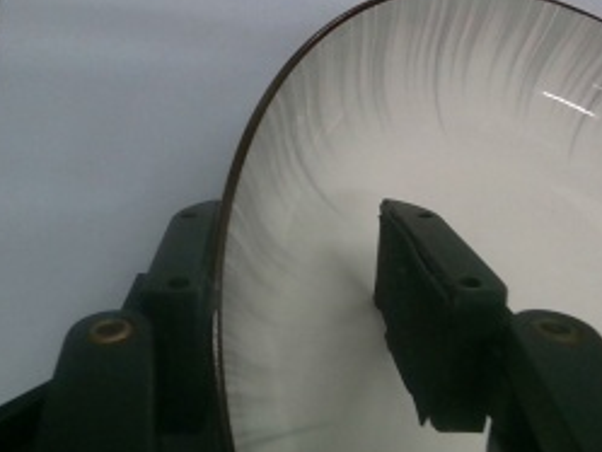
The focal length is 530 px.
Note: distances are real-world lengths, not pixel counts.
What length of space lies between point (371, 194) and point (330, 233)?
0.064 ft

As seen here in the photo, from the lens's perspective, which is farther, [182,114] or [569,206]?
[569,206]

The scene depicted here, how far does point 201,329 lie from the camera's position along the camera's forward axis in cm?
7.0

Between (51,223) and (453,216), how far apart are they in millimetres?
101

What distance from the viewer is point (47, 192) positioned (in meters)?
0.109

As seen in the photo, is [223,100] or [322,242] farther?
[223,100]

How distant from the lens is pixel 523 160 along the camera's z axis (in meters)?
0.157

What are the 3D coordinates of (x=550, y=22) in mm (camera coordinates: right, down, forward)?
(67, -55, 147)

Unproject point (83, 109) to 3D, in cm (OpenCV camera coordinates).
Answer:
(-5.2, -2.8, 12.0)

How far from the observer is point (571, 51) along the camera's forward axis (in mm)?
152

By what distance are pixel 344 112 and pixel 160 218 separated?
48mm

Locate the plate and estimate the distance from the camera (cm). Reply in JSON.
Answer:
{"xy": [511, 238], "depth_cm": 15.0}

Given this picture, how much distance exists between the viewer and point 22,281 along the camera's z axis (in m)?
0.100

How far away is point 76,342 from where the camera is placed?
62 mm

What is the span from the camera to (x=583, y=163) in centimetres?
16.1

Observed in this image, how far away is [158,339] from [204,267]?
0.041 feet

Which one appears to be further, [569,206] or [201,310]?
[569,206]

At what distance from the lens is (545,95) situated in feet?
0.504
